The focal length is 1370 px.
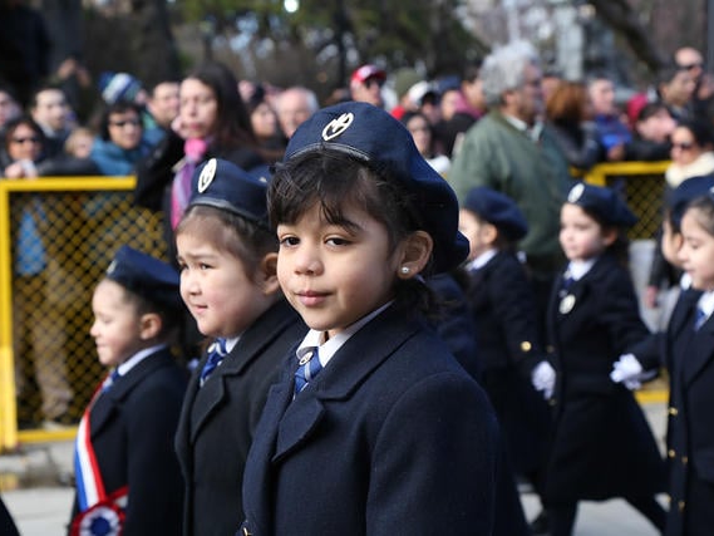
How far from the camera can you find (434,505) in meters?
2.23

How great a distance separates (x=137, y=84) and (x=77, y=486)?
743 cm

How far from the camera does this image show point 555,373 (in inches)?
232

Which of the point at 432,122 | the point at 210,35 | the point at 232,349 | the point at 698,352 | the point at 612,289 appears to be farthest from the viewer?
the point at 210,35

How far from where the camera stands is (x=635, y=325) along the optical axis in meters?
5.80

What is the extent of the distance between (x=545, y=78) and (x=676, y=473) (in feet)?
18.8

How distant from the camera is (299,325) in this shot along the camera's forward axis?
3.40 meters

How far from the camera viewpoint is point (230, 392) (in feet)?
10.8

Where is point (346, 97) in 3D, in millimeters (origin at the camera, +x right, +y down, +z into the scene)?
(-69, -1171, 9423)

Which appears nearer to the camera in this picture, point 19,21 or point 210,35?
point 19,21

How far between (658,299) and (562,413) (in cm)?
274

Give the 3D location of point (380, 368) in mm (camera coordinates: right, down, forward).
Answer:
(41, 174, 2377)

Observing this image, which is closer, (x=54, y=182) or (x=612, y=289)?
(x=612, y=289)

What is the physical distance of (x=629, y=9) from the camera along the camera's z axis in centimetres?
1691

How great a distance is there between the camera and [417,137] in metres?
7.69

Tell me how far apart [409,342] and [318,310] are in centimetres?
17

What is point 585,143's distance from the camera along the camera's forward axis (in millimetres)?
8139

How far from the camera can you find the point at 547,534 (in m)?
6.05

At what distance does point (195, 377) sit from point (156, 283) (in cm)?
75

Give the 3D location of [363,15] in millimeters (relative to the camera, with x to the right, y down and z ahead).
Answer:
(106, -4246, 23125)

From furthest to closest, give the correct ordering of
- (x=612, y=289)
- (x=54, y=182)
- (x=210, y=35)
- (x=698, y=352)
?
1. (x=210, y=35)
2. (x=54, y=182)
3. (x=612, y=289)
4. (x=698, y=352)

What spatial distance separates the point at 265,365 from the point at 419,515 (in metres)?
1.12
